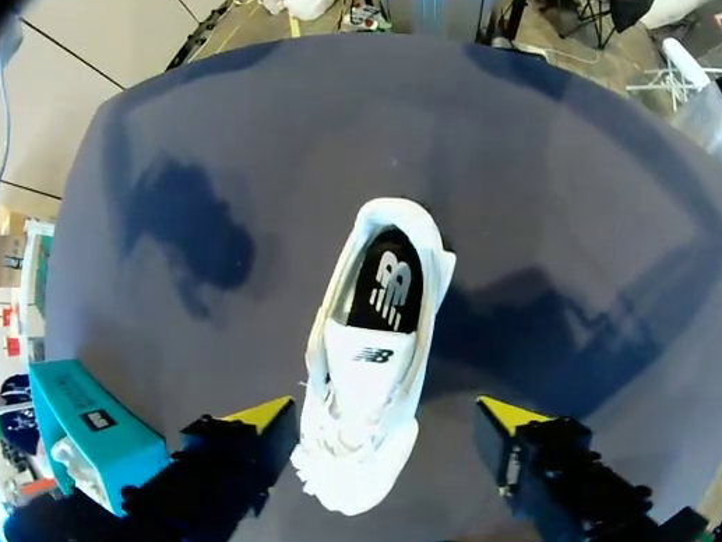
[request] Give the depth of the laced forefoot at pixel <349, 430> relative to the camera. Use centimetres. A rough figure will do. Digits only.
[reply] 19
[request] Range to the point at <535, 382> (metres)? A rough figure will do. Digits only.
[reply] 0.24
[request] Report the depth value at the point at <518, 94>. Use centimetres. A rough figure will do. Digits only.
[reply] 28
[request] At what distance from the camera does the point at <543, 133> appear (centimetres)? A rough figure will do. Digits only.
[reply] 27
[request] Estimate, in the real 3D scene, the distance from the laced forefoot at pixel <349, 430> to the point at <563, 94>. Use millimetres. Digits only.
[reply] 447
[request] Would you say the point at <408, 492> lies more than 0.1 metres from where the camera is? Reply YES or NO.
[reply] YES
